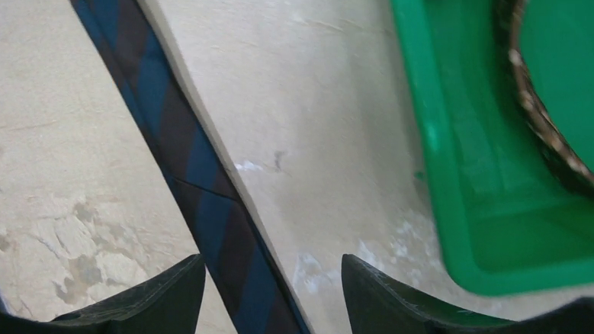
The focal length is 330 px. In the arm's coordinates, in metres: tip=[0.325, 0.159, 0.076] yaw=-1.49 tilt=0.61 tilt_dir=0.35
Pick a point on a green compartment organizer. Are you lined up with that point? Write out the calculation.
Green compartment organizer: pixel (516, 224)
Going straight down, the gripper lands at: (290, 219)
Gap right in the picture: about 0.122 m
Gap up in the picture: about 0.007 m
Picture right, in the arm's axes = (cos(yaw), sin(yaw)) = (cos(-1.49), sin(-1.49)) = (0.081, -0.997)
Picture up, in the arm's axes = (-sin(yaw), cos(yaw)) = (0.997, 0.081)
Move = gap right * picture right + gap up * picture up = 0.122 * (0.081, -0.997) + 0.007 * (0.997, 0.081) = (0.017, -0.121) m
New position = tip + move = (0.325, 0.159) + (0.017, -0.121) = (0.342, 0.038) m
Length of the move = sqrt(0.017^2 + (-0.121)^2) = 0.122 m
Lined up (within 0.02 m)? 0.122 >= 0.02, so no
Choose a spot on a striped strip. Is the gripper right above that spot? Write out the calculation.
Striped strip: pixel (274, 332)
Going straight down, the gripper lands at: (290, 219)
Gap right in the picture: about -0.010 m
Gap up in the picture: about -0.077 m
Picture right, in the arm's axes = (cos(yaw), sin(yaw)) = (cos(-1.49), sin(-1.49)) = (0.081, -0.997)
Picture up, in the arm's axes = (-sin(yaw), cos(yaw)) = (0.997, 0.081)
Move = gap right * picture right + gap up * picture up = -0.010 * (0.081, -0.997) + (-0.077) * (0.997, 0.081) = (-0.078, 0.004) m
New position = tip + move = (0.325, 0.159) + (-0.078, 0.004) = (0.247, 0.163) m
Length of the move = sqrt((-0.078)^2 + 0.004^2) = 0.078 m
Lined up (within 0.02 m)? 0.078 >= 0.02, so no
